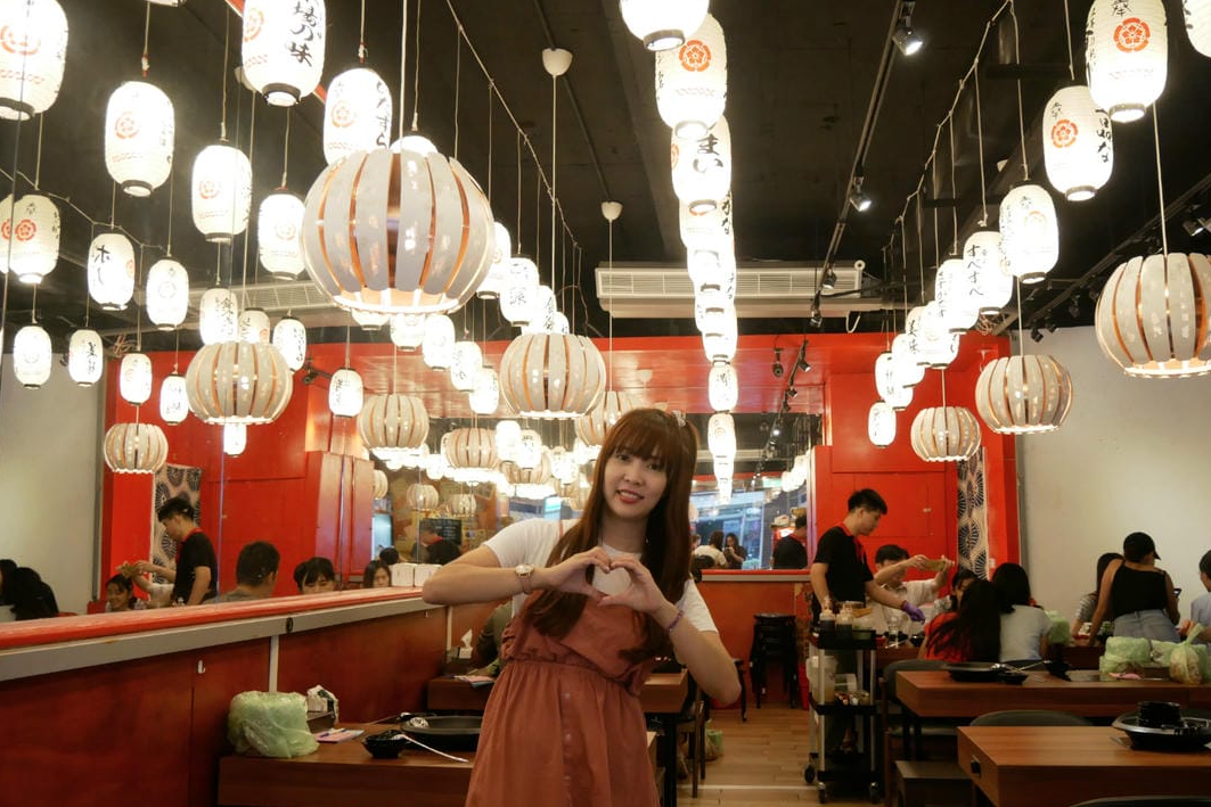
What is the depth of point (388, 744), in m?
3.175
